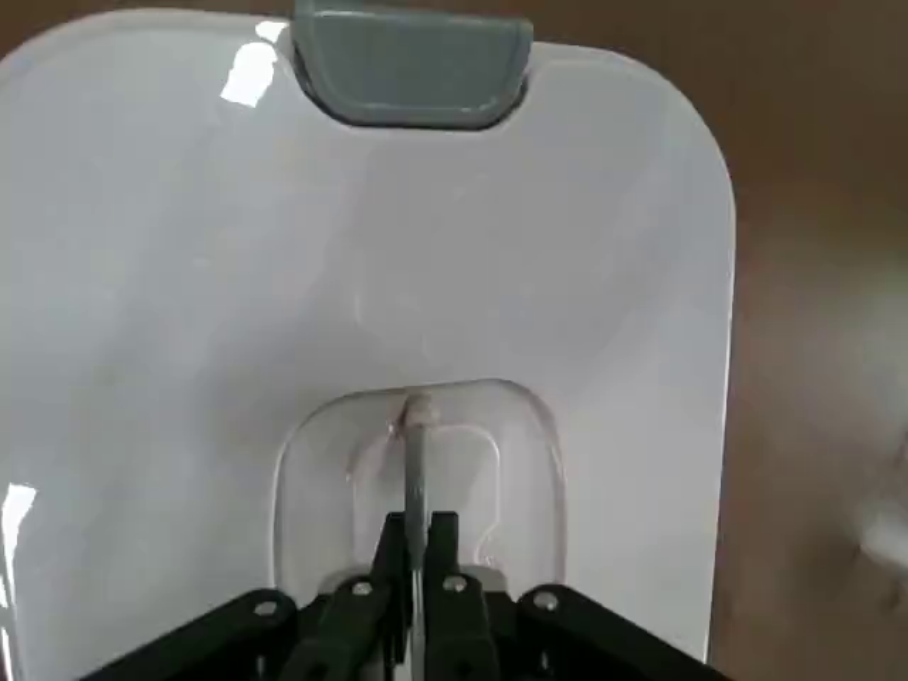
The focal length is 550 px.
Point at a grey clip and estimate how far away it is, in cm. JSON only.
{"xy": [376, 64], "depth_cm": 14.7}
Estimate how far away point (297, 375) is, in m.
0.16
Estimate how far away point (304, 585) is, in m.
0.17
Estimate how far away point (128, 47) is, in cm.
13.1
